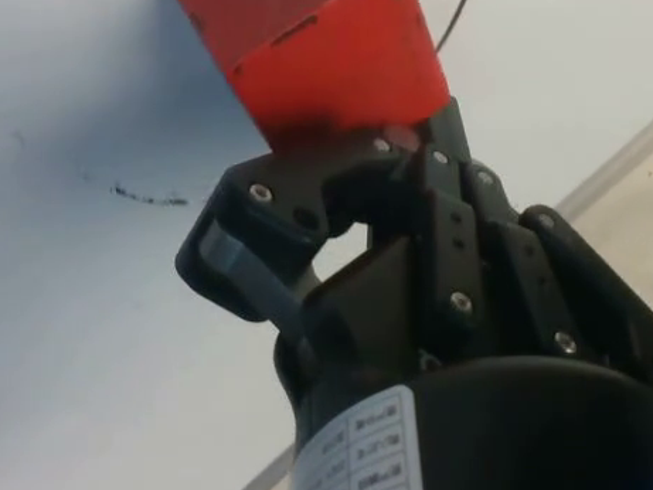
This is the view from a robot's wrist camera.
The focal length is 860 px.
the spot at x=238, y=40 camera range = 18 cm
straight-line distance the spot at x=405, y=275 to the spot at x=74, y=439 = 24 cm
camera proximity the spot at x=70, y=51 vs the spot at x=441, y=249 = the spot at x=441, y=249
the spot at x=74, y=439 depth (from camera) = 35 cm
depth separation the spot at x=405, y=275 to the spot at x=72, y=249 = 12 cm
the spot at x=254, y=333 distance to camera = 35 cm
